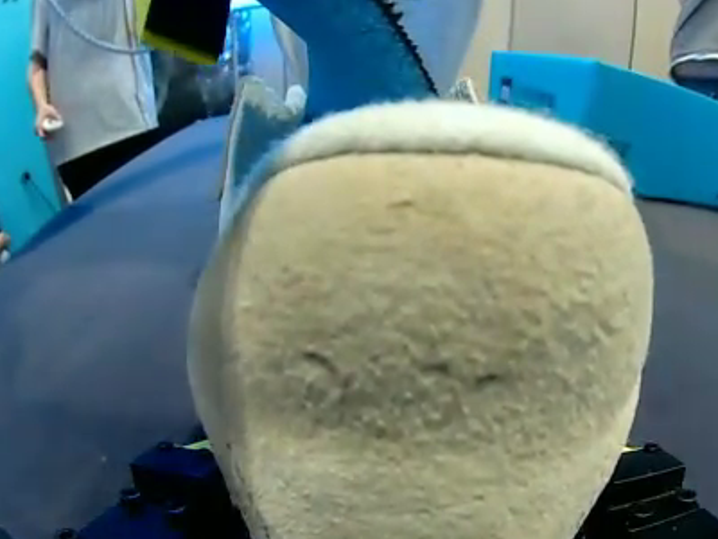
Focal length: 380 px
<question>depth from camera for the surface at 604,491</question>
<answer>About 54mm.</answer>
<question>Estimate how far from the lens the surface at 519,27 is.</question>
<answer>About 1710mm.</answer>
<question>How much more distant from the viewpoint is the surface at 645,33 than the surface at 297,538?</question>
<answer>About 1441mm.</answer>
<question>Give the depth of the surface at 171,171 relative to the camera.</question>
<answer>About 471mm.</answer>
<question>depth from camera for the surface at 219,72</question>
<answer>About 1833mm.</answer>
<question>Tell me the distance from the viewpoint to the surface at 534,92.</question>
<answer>About 416mm.</answer>
